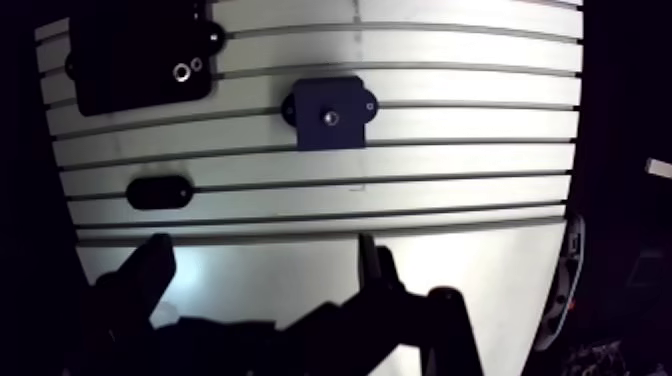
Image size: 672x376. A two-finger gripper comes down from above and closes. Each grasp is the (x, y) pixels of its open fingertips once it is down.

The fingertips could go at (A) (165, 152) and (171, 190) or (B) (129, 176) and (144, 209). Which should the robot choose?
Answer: B

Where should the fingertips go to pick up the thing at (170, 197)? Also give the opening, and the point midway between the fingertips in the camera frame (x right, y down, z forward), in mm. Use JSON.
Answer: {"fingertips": [[155, 164], [159, 215]], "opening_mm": 76, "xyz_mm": [-245, -11, 498]}

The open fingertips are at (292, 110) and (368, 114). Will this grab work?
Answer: Yes

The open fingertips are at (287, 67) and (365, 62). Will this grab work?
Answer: No

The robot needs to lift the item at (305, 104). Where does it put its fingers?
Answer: [[290, 114], [369, 111]]

